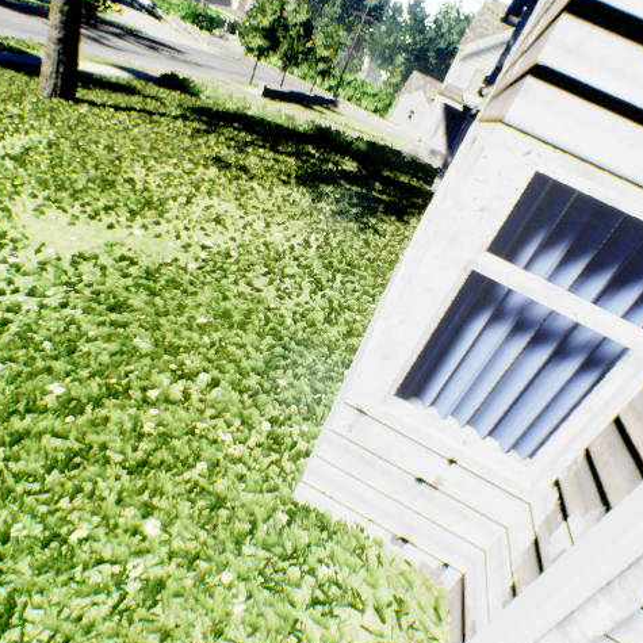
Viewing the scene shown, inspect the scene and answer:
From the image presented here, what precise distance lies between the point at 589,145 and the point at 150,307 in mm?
3896

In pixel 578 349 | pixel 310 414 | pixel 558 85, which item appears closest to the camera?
pixel 558 85

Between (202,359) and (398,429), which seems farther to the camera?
(202,359)

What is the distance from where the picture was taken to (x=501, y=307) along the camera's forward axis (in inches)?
92.5

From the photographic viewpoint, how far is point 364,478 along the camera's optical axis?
8.95 feet

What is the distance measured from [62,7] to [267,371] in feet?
37.3

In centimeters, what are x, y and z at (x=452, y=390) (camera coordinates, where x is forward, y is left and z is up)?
(259, -78, -40)

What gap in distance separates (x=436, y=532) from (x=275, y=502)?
1.02 metres

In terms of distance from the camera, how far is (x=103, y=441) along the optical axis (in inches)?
112

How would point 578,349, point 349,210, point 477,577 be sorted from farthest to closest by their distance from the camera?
1. point 349,210
2. point 477,577
3. point 578,349

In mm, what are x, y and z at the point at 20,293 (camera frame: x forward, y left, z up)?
(4020, 2747, 279)

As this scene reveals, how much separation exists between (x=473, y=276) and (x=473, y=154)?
88 centimetres

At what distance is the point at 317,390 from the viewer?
3905 millimetres

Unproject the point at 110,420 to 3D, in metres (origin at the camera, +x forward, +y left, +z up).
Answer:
(2.97, 1.39, -0.64)

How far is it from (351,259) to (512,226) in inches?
194

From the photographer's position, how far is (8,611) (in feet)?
6.98

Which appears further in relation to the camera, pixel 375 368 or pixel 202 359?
pixel 202 359

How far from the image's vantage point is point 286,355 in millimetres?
4185

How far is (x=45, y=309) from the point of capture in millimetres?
3860

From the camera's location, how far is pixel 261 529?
269cm

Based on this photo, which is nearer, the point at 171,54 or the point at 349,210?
the point at 349,210

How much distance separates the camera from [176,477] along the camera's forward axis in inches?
109

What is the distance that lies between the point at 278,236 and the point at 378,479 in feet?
16.6
